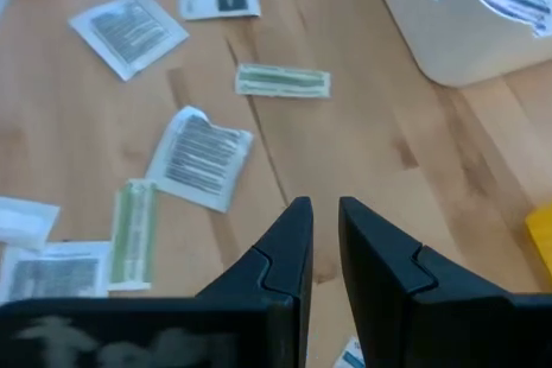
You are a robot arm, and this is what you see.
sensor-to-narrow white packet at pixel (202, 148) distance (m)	0.228
